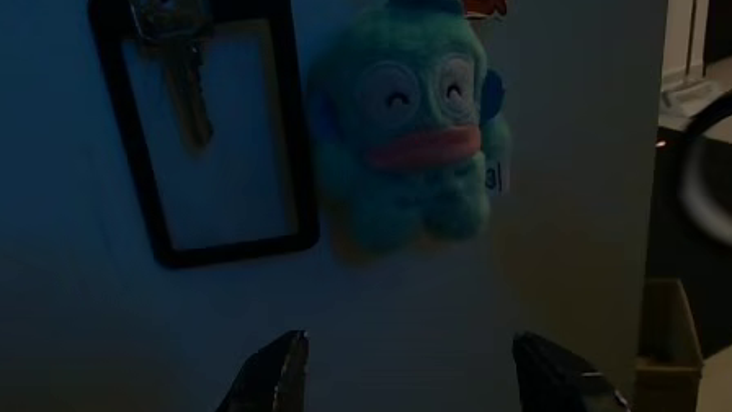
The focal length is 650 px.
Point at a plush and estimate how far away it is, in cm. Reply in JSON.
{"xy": [407, 126], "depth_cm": 24.0}
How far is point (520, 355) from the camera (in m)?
0.109
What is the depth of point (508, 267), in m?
0.341
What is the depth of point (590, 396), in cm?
8.6
